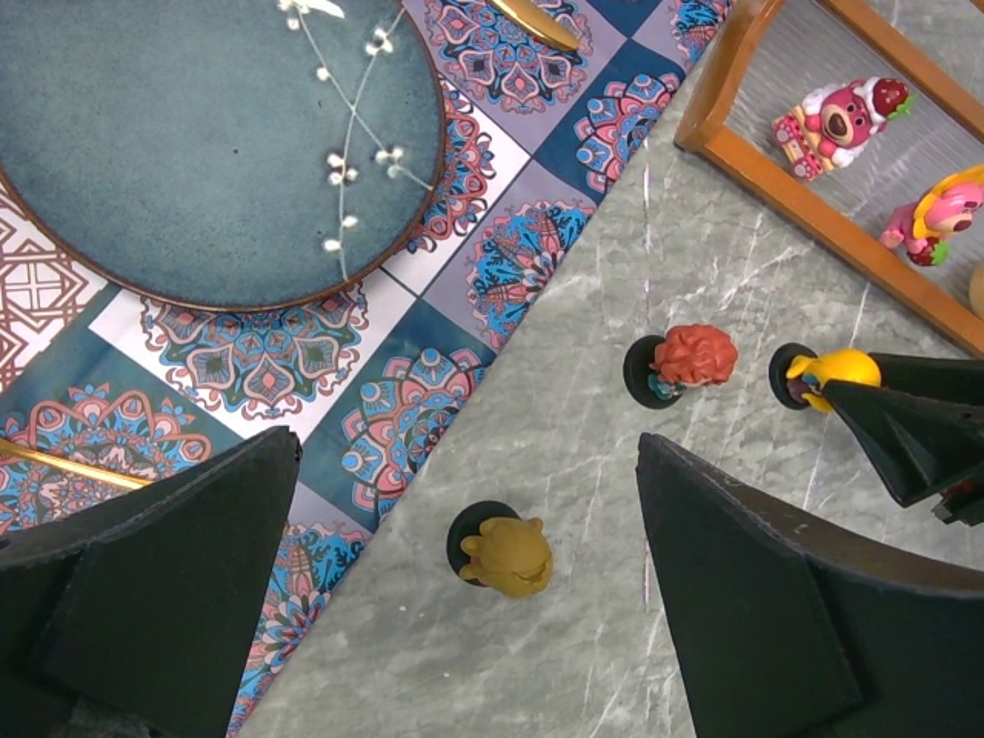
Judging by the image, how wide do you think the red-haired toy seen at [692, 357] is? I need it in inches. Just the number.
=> 1.3
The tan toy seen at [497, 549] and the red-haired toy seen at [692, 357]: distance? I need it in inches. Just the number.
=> 5.9
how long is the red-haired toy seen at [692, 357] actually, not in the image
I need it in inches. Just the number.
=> 2.7
